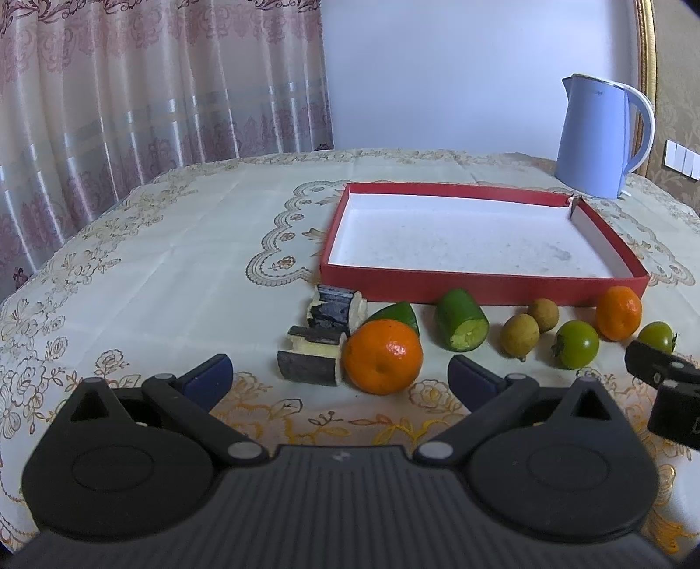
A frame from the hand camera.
**Find the true width of the small orange located at (383,356).**
About 0.043 m.

**Of the two, the green fruit located at (577,344) and the cream embroidered cloth located at (202,265), which is closest to the camera?**
The green fruit, by the look of it.

**Can you tell how far the small orange located at (383,356) is from the camera?**
Looks like 0.167 m.

